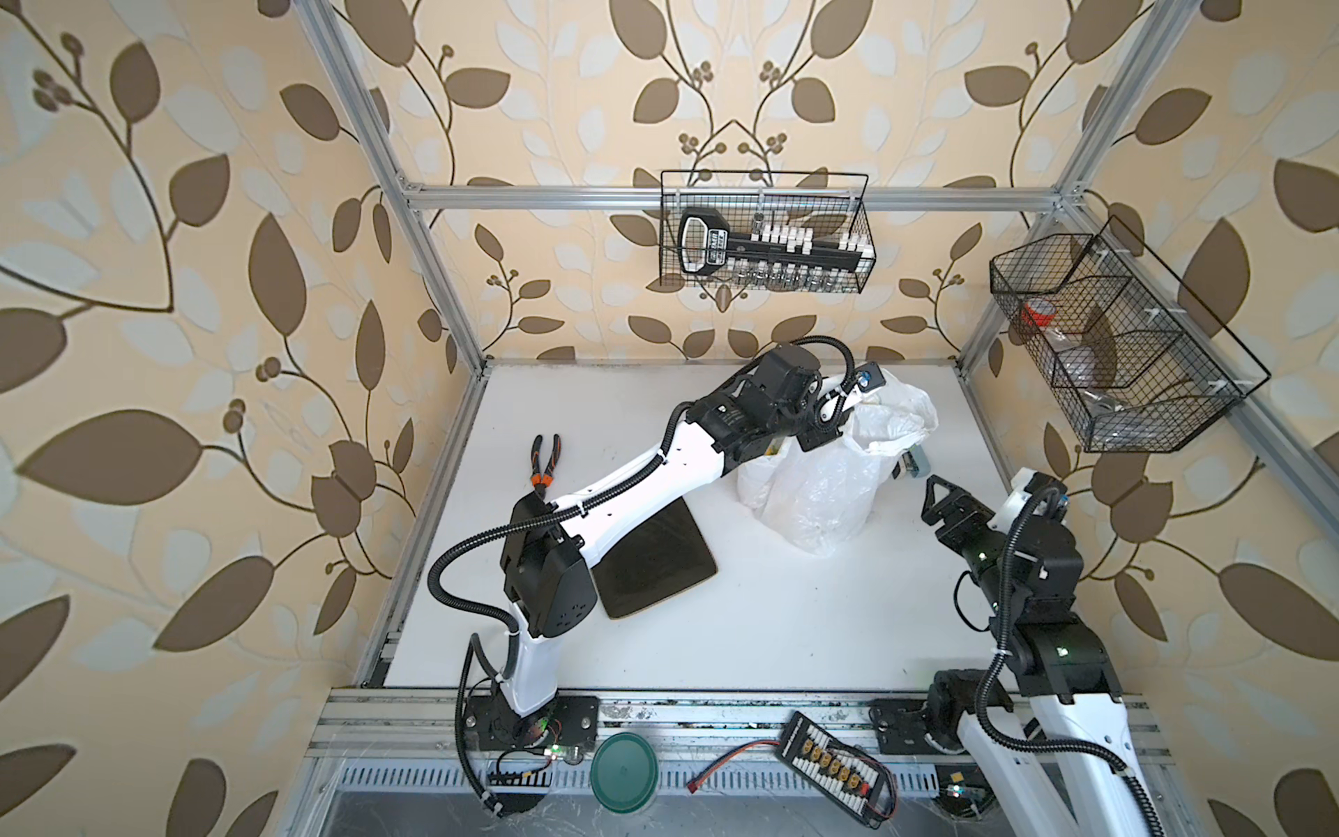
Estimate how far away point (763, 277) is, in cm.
90.5
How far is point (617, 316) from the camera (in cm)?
117.1
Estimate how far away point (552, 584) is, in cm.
46.3
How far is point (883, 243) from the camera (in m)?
1.023
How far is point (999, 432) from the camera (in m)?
1.155
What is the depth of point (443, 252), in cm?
104.7
